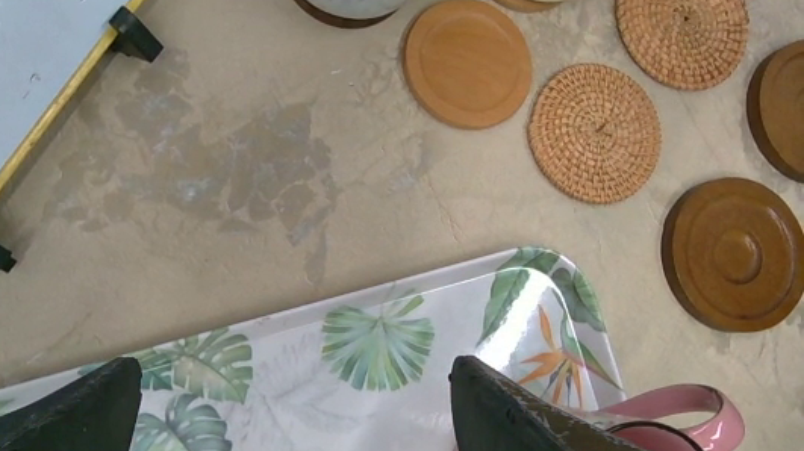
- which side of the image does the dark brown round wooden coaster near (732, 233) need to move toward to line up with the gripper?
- left
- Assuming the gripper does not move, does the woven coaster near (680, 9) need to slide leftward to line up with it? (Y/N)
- Y
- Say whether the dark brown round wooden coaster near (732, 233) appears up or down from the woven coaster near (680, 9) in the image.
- down
